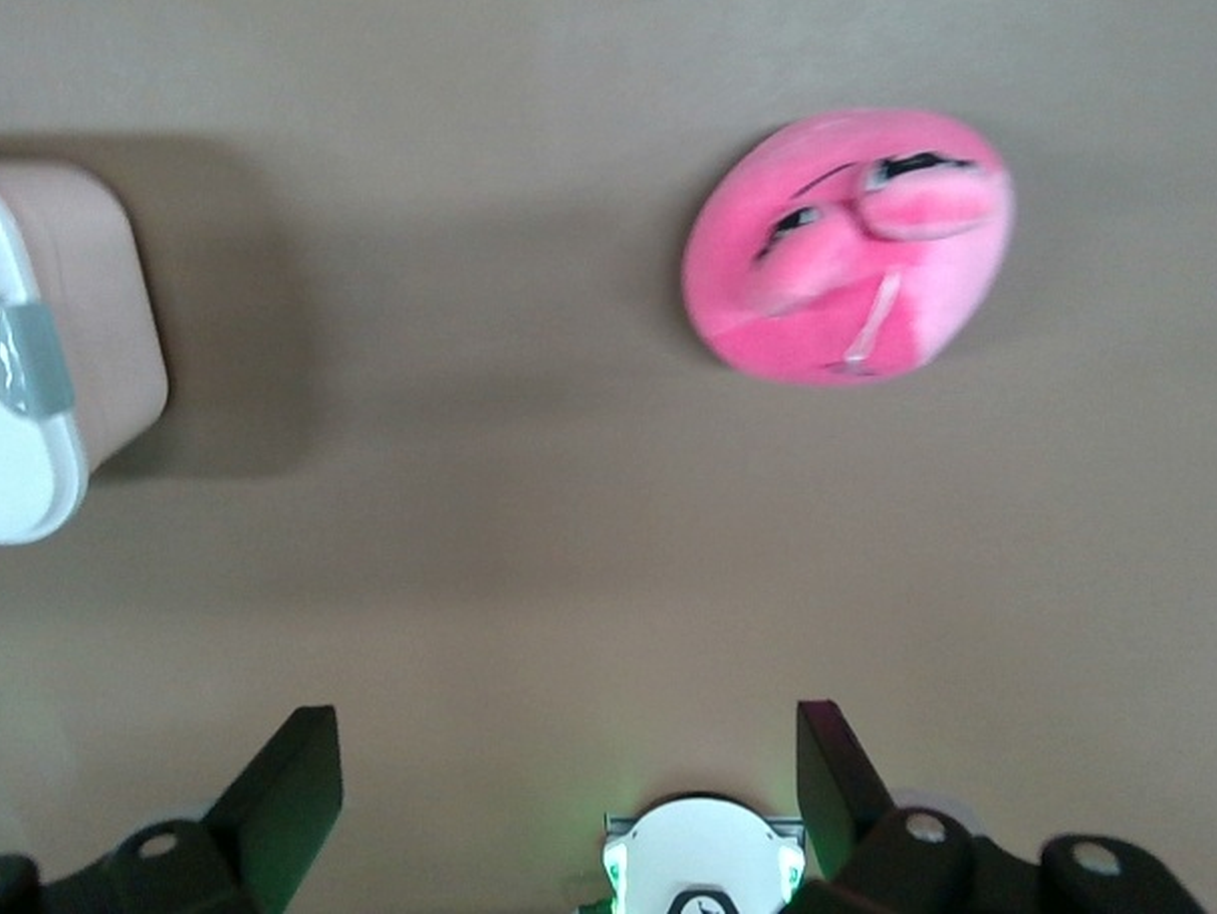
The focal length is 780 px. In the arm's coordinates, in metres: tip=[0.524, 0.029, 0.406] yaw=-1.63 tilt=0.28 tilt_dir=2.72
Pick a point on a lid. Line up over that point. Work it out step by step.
Lid: at (29, 457)
Going straight down, the gripper lands at: (657, 303)
Gap right in the image ~ -0.362 m
Gap up in the image ~ -0.060 m
Image right, in the arm's axes = (cos(yaw), sin(yaw)) = (cos(-1.63), sin(-1.63)) = (-0.059, -0.998)
Image up, in the arm's axes = (-sin(yaw), cos(yaw)) = (0.998, -0.059)
Move = gap right * image right + gap up * image up = -0.362 * (-0.059, -0.998) + (-0.060) * (0.998, -0.059) = (-0.039, 0.365) m
New position = tip + move = (0.524, 0.029) + (-0.039, 0.365) = (0.485, 0.394) m
Distance to move = sqrt((-0.039)**2 + 0.365**2) = 0.367 m
Lined up already (within 0.02 m)? 0.367 >= 0.02, so no
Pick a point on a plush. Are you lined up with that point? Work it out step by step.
Plush: at (846, 250)
Going straight down, the gripper lands at: (657, 303)
Gap right in the image ~ 0.092 m
Gap up in the image ~ 0.065 m
Image right, in the arm's axes = (cos(yaw), sin(yaw)) = (cos(-1.63), sin(-1.63)) = (-0.059, -0.998)
Image up, in the arm's axes = (-sin(yaw), cos(yaw)) = (0.998, -0.059)
Move = gap right * image right + gap up * image up = 0.092 * (-0.059, -0.998) + 0.065 * (0.998, -0.059) = (0.059, -0.096) m
New position = tip + move = (0.524, 0.029) + (0.059, -0.096) = (0.583, -0.067) m
Distance to move = sqrt(0.059**2 + (-0.096)**2) = 0.113 m
Lined up (within 0.02 m)? 0.113 >= 0.02, so no
